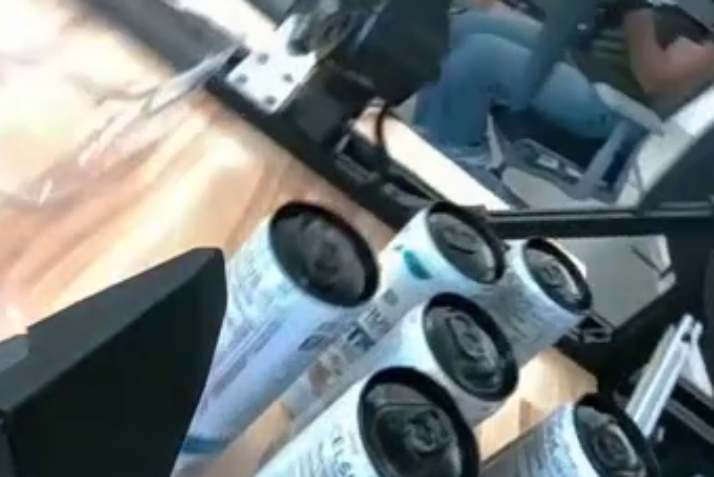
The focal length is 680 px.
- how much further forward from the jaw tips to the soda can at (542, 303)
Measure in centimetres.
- 23.2 cm
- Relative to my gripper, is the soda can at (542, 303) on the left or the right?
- Right
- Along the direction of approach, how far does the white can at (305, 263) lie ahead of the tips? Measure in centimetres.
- 14.5 cm
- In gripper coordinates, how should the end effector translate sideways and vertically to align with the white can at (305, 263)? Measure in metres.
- 0.054 m to the left / 0.075 m down
